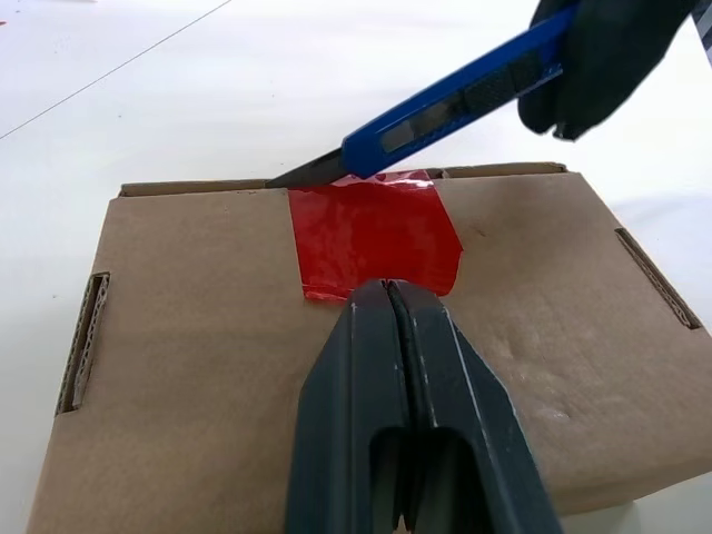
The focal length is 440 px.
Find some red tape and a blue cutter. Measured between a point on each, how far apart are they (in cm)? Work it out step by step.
Red tape: pixel (379, 227), depth: about 12.7 cm
Blue cutter: pixel (525, 61), depth: about 12.9 cm
Offset across the image: about 6.6 cm
Depth offset = 12.9 - 12.7 = 0.2 cm
Distance = sqrt(offset across the image^2 + depth offset^2) = sqrt(6.6^2 + 0.2^2) = 6.6 cm
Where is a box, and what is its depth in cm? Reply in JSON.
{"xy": [198, 338], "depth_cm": 9.8}
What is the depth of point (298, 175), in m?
0.14
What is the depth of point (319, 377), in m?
0.07
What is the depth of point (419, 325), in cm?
6.9
